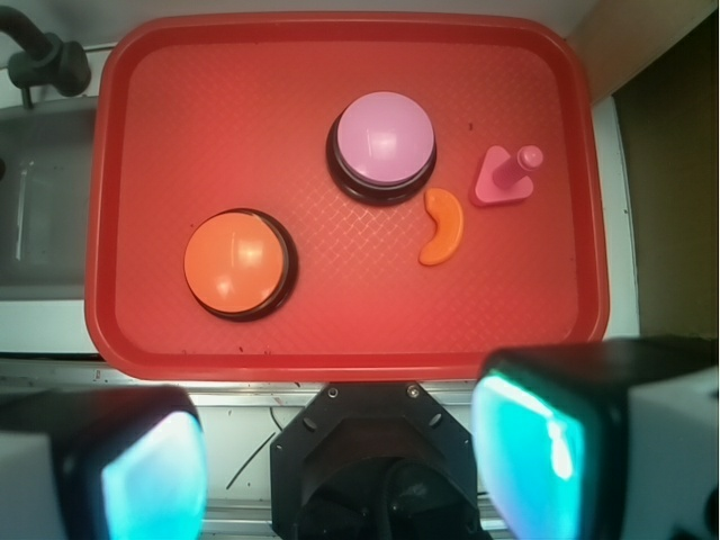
Measured in 3D, the distance from the tray at 338,350 to the pink button at 386,138 is 7 in.
The estimated depth of the spot at pixel 660,299 from the camera is 11 in.
The scene depth at the tray at 338,350 is 12 in.
The segment joining the spot at pixel 262,136 and the spot at pixel 275,386 has a length of 8 in.
Between the spot at pixel 613,75 and the spot at pixel 584,254, the distance is 6 in.
From where the picture was taken, the pink button at 386,138 is about 11 in away.
The spot at pixel 275,386 is at a depth of 12 in.
The direct distance between the spot at pixel 674,197 and the spot at pixel 660,299 works out to 3 in.
